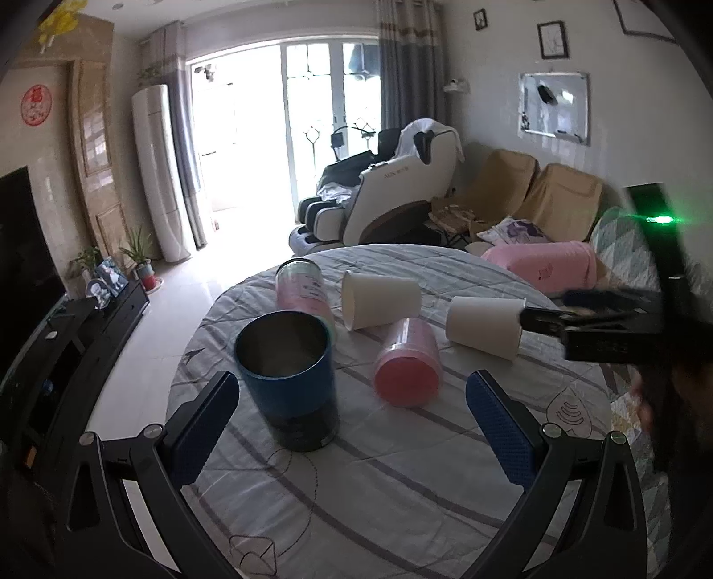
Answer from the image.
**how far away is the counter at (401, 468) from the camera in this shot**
7.2 inches

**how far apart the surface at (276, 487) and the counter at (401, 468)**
3.9 inches

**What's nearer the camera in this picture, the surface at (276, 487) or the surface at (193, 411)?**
the surface at (193, 411)

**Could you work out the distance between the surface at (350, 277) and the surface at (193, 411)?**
9.4 inches

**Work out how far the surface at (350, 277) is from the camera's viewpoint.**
11.9 inches

